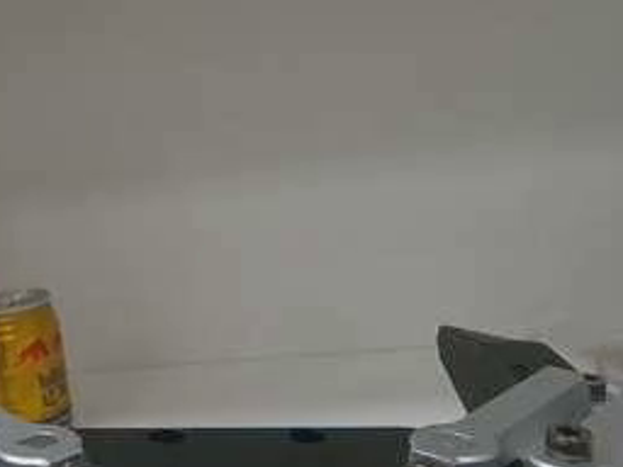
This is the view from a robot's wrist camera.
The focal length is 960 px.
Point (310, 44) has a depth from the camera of 688mm.
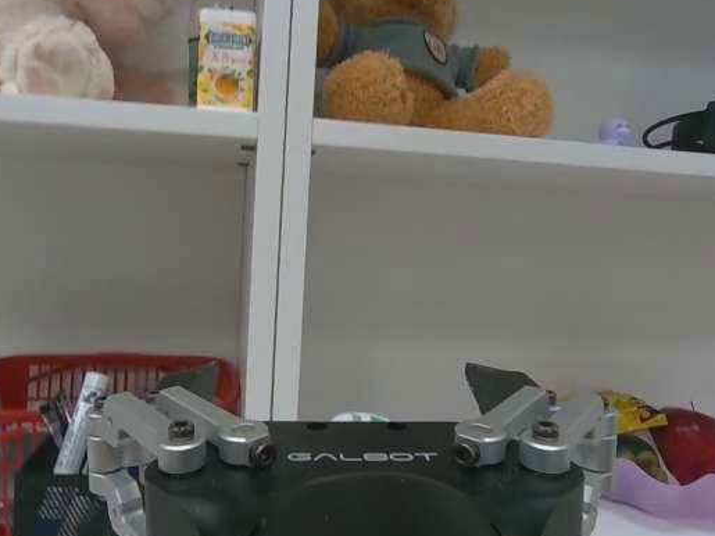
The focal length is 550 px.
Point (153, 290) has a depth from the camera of 583mm.
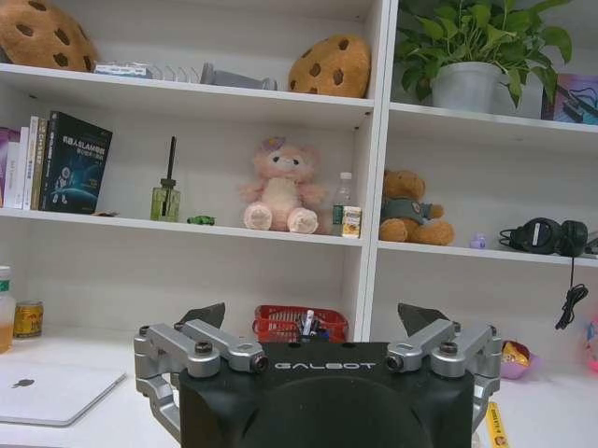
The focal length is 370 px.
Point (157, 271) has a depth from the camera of 1110mm.
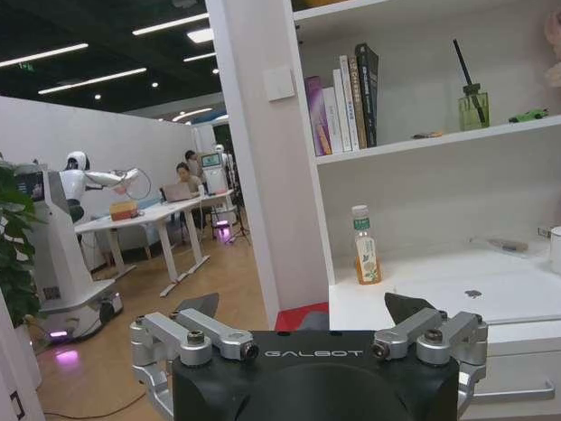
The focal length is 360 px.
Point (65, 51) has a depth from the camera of 6260mm.
